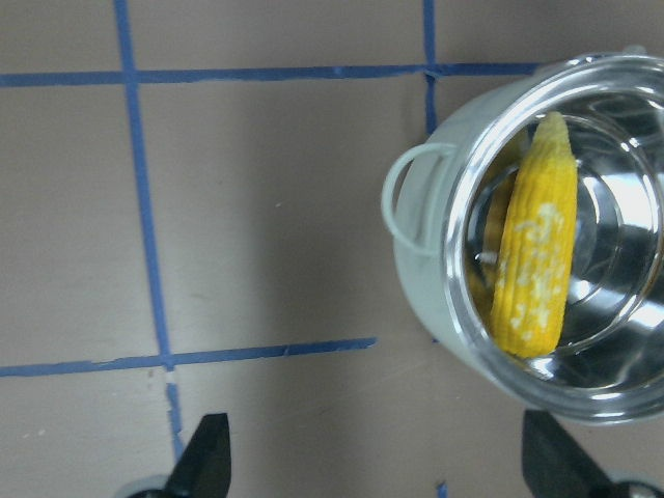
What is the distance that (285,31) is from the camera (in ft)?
1.38

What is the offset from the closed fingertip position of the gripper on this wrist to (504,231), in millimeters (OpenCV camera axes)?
(119, -71, 213)

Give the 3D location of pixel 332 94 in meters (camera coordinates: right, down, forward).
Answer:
(-0.004, -0.138, 0.432)

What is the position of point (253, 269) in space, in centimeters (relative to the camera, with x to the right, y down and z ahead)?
(-7.7, 2.0, 44.5)

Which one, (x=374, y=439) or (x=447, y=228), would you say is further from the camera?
(x=374, y=439)

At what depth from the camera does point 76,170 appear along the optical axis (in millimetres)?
418

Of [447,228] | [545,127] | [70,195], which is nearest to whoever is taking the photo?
[447,228]

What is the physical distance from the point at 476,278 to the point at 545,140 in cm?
12.6

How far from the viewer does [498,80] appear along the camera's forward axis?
0.44 meters

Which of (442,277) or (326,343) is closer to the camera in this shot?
(442,277)

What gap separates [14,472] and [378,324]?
0.37 meters

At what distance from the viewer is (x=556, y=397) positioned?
1.090 feet

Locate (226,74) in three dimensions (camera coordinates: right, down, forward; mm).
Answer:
(-97, -153, 422)

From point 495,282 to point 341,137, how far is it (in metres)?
0.19

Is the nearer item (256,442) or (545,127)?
(545,127)

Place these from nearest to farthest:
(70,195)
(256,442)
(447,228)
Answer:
(447,228) → (70,195) → (256,442)

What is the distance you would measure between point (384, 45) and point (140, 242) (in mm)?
282

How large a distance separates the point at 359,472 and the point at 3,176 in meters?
0.43

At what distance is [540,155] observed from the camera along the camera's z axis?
1.192 feet

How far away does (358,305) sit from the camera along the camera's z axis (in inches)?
18.04

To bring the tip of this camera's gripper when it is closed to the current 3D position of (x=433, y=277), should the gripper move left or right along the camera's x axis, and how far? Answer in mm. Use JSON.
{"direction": "right", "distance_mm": 57}

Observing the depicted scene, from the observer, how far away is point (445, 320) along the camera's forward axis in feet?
1.11

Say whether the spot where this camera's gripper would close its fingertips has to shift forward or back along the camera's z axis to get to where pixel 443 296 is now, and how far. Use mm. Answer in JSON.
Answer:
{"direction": "forward", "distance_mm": 166}

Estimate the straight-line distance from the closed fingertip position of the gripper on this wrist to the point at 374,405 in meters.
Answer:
0.33

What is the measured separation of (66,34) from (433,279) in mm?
364

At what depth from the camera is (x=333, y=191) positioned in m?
0.44

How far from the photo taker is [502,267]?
369 millimetres
